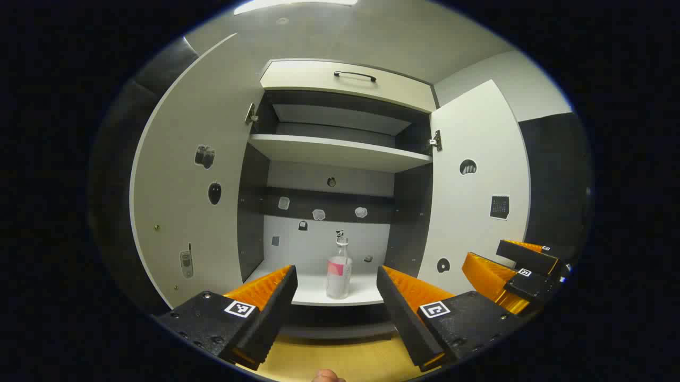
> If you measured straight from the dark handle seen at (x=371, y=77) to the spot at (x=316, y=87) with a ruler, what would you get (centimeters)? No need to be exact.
15cm
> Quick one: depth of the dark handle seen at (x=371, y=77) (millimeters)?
340mm
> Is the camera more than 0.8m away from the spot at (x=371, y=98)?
No
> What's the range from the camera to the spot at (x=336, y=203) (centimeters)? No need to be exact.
61cm
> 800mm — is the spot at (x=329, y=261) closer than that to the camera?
Yes
